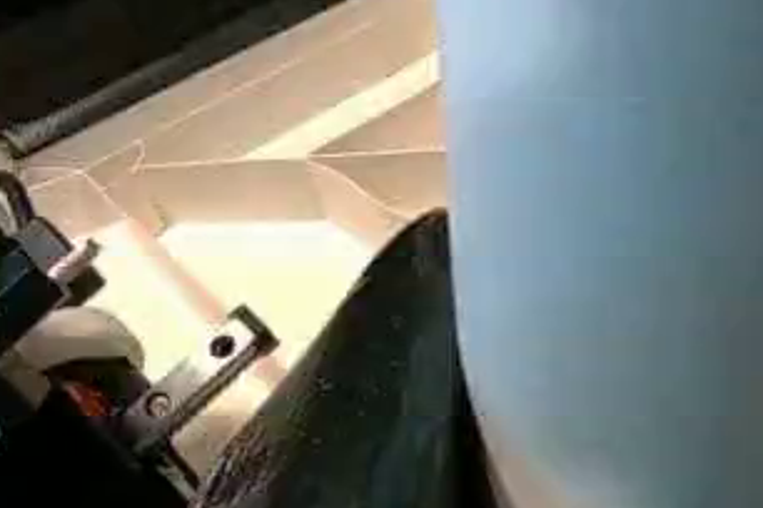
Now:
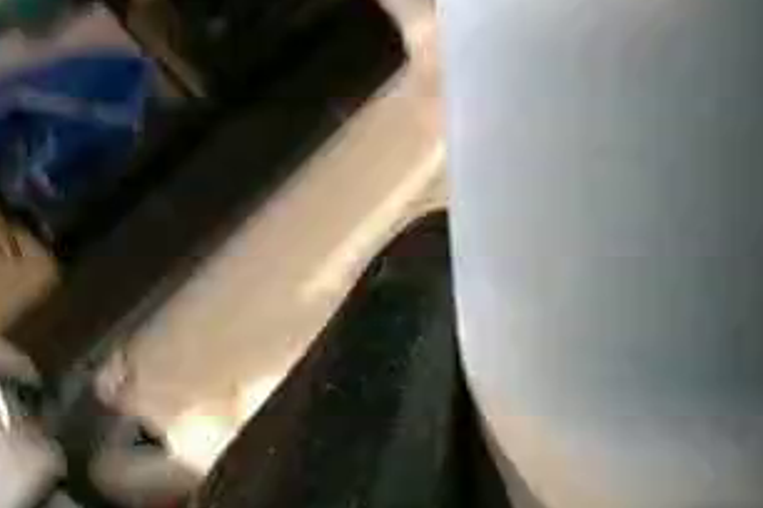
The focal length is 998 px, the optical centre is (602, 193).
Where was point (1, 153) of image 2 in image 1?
out of view
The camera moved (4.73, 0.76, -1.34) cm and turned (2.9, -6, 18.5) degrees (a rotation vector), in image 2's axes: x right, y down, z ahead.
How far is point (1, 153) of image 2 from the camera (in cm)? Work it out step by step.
In image 1: out of view, so can't triangulate
Depth: about 134.2 cm
